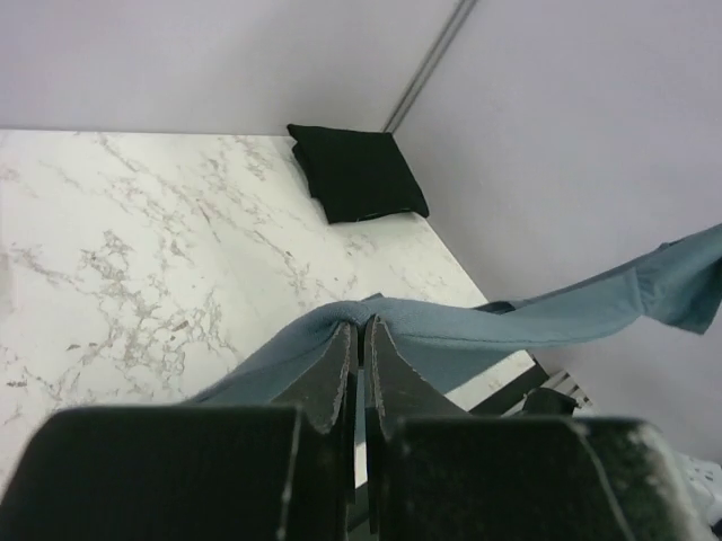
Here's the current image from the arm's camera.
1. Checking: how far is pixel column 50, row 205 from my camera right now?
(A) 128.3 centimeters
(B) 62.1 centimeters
B
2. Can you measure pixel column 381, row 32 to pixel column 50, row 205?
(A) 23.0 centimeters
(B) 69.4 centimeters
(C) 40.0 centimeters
B
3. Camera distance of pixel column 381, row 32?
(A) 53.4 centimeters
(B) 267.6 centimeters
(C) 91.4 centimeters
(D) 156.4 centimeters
C
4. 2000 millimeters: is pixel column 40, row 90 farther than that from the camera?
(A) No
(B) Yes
A
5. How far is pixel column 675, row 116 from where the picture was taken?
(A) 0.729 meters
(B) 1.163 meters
A
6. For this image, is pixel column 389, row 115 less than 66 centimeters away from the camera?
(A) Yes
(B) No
B
